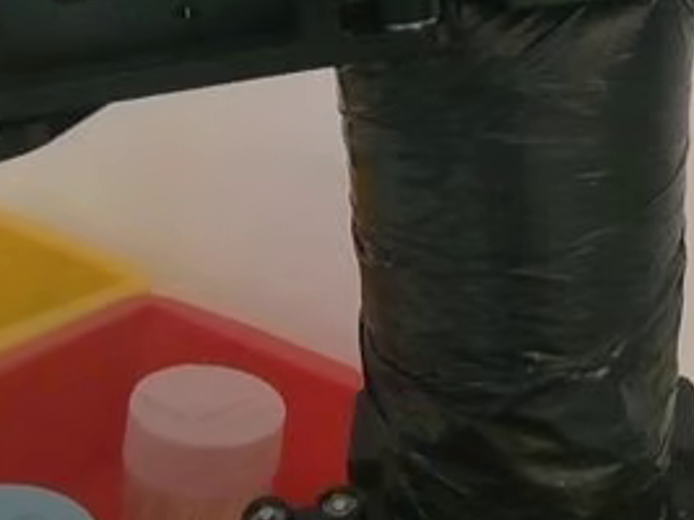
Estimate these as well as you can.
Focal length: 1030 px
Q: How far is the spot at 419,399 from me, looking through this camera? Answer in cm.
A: 14
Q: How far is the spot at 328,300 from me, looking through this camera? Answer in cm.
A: 46
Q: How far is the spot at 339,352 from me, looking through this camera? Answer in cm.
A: 46
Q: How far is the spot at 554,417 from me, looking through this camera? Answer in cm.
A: 13
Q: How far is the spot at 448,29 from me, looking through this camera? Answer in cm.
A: 11
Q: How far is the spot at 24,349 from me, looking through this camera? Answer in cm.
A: 38
